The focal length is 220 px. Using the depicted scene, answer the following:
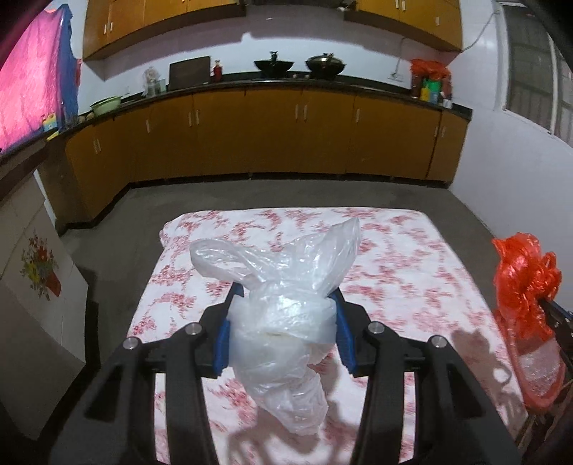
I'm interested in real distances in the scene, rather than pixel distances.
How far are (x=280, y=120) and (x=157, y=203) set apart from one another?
1.08 meters

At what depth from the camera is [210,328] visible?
76 mm

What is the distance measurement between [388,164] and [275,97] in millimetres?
1025

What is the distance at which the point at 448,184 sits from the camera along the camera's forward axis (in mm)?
1707

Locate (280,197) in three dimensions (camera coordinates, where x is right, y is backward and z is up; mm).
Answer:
(-34, -1478, 249)

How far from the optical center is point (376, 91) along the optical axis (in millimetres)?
1222

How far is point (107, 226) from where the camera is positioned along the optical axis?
1.22 metres

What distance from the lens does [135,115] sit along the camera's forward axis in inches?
48.01

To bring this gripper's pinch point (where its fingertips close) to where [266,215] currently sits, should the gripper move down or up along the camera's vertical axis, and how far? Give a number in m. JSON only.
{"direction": "up", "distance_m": 0.071}

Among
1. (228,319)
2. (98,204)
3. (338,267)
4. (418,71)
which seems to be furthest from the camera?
(418,71)

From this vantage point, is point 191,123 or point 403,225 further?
point 191,123

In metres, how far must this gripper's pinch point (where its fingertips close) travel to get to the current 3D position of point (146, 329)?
0.23

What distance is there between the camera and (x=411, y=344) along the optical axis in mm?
65

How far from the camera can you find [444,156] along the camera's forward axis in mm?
1498

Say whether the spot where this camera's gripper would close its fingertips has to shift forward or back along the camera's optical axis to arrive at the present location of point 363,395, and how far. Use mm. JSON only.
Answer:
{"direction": "forward", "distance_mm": 47}

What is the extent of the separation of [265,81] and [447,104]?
1.65 meters

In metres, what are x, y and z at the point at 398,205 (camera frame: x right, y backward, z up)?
(0.826, -1.443, 0.210)

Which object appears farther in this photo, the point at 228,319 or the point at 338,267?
the point at 338,267

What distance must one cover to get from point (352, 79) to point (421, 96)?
69.3cm

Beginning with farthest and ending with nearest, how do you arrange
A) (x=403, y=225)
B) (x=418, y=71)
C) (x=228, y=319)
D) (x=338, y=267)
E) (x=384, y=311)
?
(x=418, y=71), (x=403, y=225), (x=384, y=311), (x=338, y=267), (x=228, y=319)

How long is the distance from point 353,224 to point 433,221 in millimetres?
1549

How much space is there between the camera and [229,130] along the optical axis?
4.582ft

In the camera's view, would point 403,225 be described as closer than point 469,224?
Yes

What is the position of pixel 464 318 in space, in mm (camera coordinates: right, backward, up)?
(275, -234, -129)

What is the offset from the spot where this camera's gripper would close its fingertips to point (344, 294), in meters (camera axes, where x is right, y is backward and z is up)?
(0.082, -0.158, -0.048)

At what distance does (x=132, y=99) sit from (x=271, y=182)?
1.77m

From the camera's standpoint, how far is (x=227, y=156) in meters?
1.52
